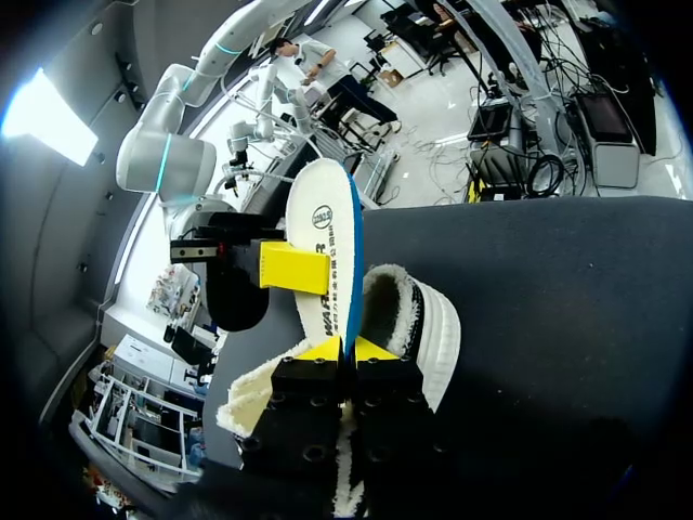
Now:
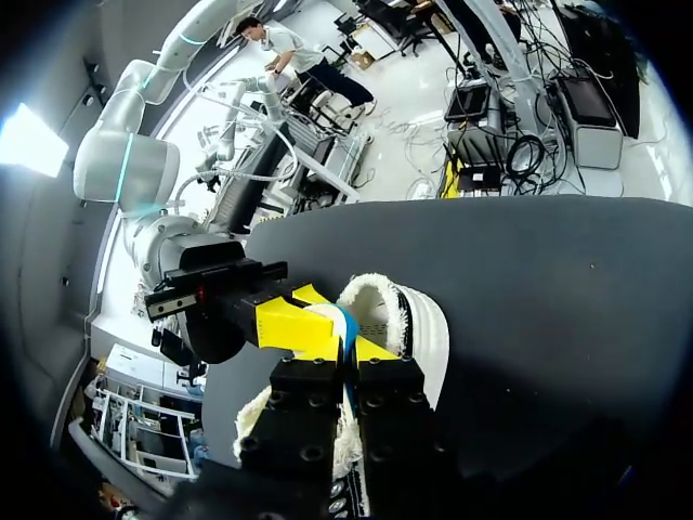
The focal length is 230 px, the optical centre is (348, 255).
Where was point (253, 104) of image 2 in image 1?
[283, 116]
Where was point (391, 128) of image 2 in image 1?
[417, 147]
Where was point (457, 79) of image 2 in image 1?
[480, 98]
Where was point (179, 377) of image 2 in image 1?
[187, 375]
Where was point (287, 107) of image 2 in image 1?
[316, 121]
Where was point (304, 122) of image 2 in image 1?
[333, 137]
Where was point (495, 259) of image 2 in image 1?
[494, 258]
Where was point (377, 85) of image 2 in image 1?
[405, 103]
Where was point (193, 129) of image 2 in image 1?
[224, 135]
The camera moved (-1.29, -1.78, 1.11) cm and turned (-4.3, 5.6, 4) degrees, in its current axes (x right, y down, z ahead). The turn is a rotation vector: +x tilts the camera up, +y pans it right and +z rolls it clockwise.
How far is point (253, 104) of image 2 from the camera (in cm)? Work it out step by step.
Same point in image 1: (283, 116)
Lens distortion: too large to triangulate
Depth ≈ 152.2 cm
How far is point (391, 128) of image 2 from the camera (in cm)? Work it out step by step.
Same point in image 1: (417, 147)
Lens distortion: too large to triangulate
Depth ≈ 171.6 cm
